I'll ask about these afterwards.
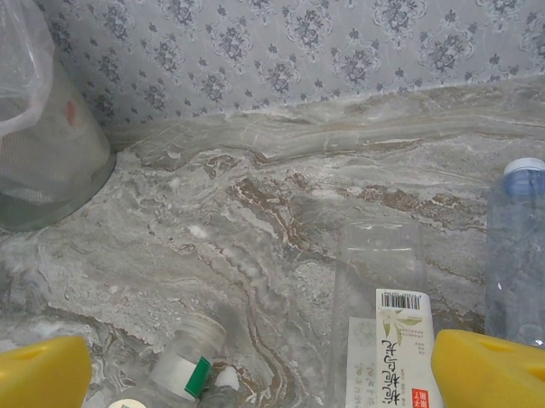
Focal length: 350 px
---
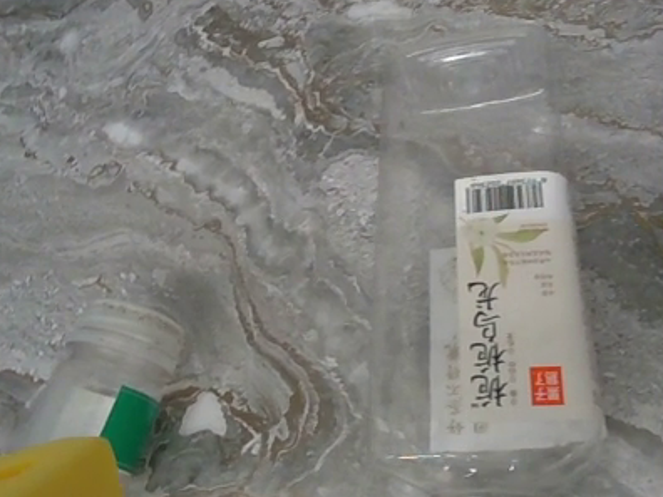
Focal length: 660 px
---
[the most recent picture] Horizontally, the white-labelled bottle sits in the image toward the right.
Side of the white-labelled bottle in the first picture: left.
